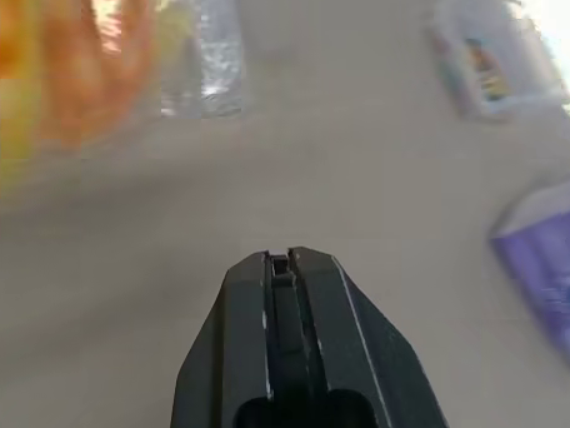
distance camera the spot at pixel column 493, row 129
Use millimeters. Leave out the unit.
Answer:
399
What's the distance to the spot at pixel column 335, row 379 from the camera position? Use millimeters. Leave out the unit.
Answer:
61
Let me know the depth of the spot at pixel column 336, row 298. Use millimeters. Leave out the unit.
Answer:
74
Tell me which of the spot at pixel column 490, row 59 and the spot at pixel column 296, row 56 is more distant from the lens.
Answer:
spot at pixel column 490, row 59
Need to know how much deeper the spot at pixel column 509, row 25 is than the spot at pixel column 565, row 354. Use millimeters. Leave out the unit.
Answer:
77
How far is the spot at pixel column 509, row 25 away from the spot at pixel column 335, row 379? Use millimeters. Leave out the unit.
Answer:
427
